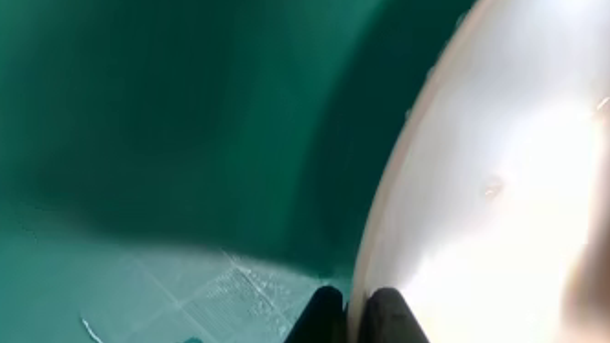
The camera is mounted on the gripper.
Along the tool axis, the light blue plate near column 555, row 232 sits beyond the tool tip by 1.5cm.
The side-to-side move that centers the gripper on the light blue plate near column 555, row 232 is 3.7cm to the right.
The up/down move of the end effector in its own frame that lines it up with the light blue plate near column 555, row 232 is 0.5cm up.
